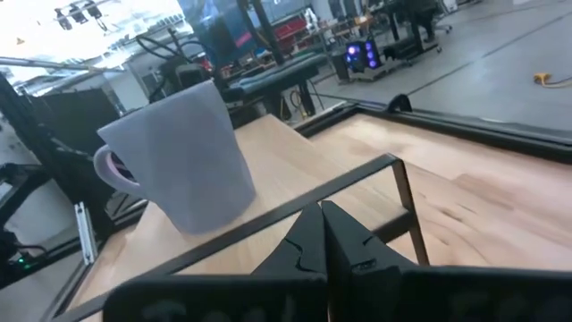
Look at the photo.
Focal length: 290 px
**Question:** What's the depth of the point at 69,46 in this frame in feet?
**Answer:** That's 12.4 ft.

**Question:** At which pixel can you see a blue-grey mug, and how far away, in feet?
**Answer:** 179,165, 0.6 ft

